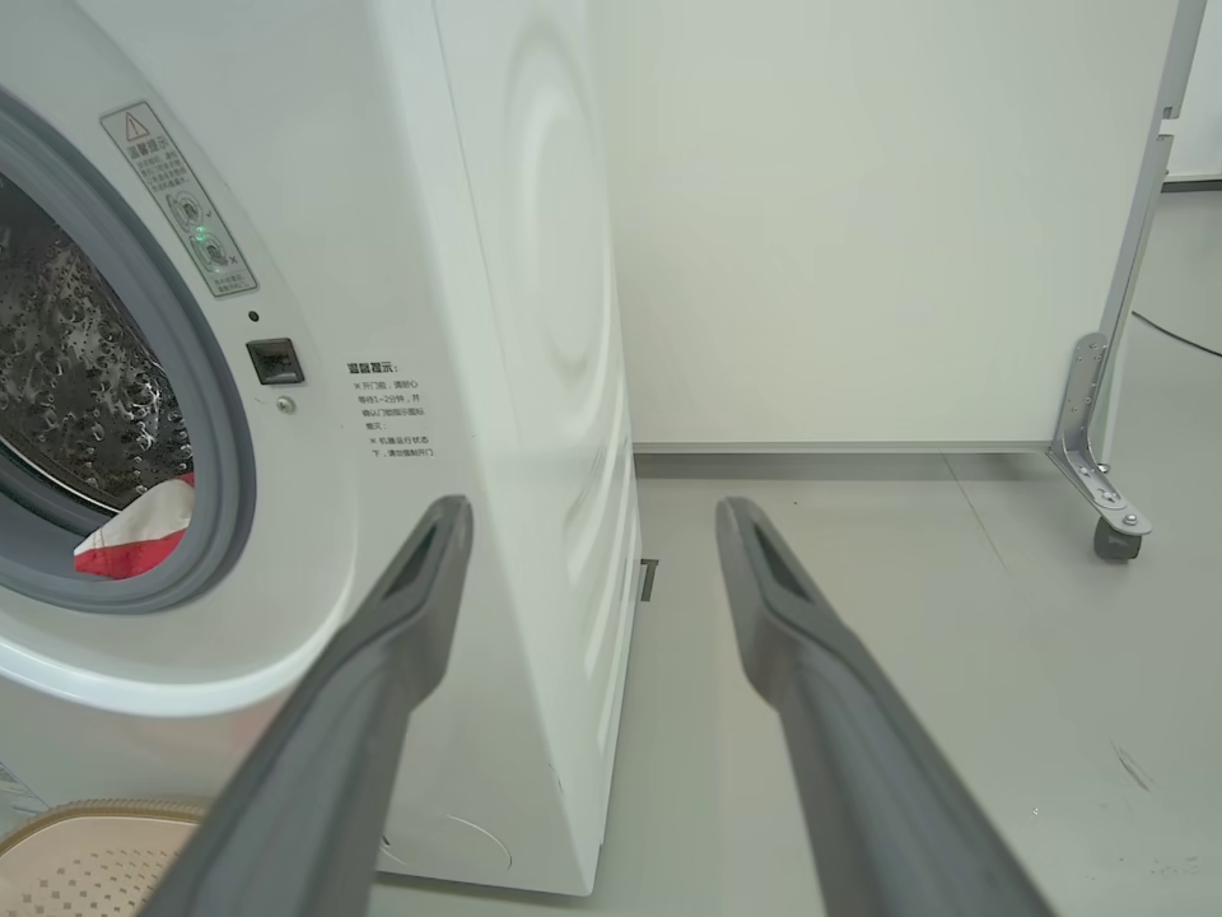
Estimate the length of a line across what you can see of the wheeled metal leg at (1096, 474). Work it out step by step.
Physical size ≈ 25.7 cm
Opposite edges: (1071, 365), (1116, 560)
Size in pixels = sqrt((1116 - 1071)^2 + (560 - 365)^2) = 200 px
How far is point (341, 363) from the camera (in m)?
0.26
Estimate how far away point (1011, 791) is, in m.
0.54
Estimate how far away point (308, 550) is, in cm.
35.3
